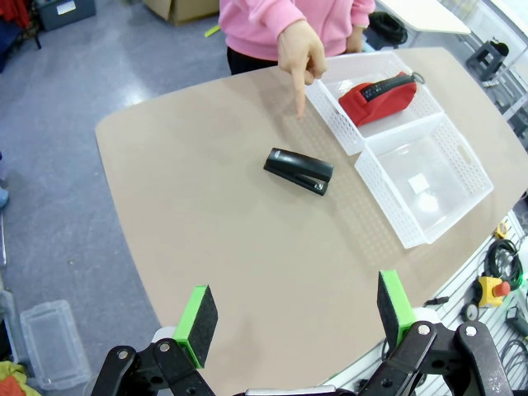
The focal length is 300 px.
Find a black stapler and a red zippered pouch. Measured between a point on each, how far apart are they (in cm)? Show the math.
Black stapler: at (299, 171), depth ≈ 50.0 cm
Red zippered pouch: at (378, 98), depth ≈ 53.8 cm
Offset across the image ≈ 22.5 cm
Depth offset = 53.8 - 50.0 = 3.8 cm
Straight-line distance = √(offset across the image² + depth offset²) = √(22.5² + 3.8²) = 22.8 cm
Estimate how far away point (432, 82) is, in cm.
77.3
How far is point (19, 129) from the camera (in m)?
1.447
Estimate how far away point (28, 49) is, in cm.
174.3
